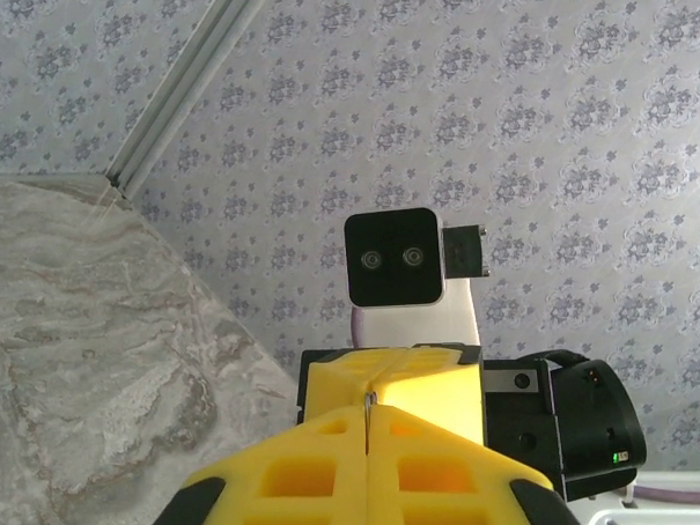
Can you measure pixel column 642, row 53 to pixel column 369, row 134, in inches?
I get 14.0 inches.
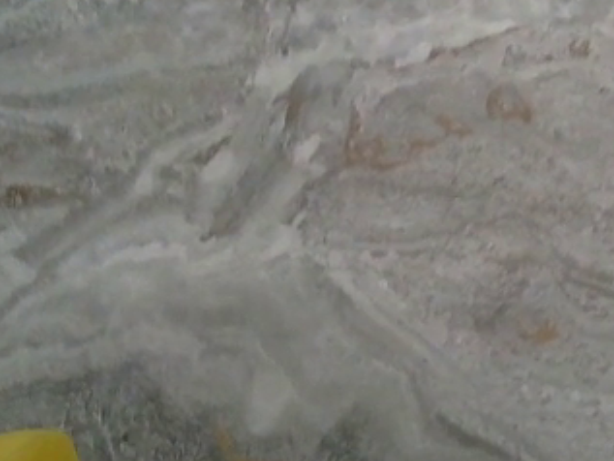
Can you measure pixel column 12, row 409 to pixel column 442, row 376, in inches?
I get 4.0 inches.
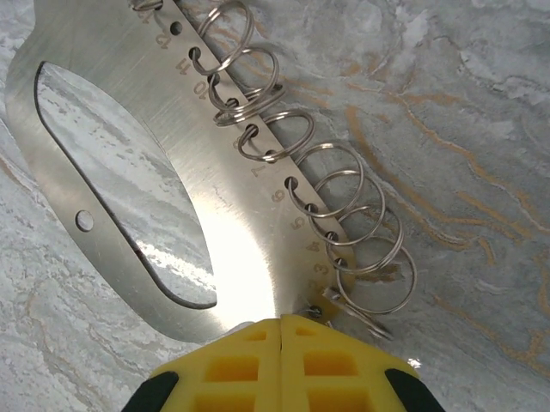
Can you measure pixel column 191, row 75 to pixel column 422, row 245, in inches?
I get 3.5 inches.
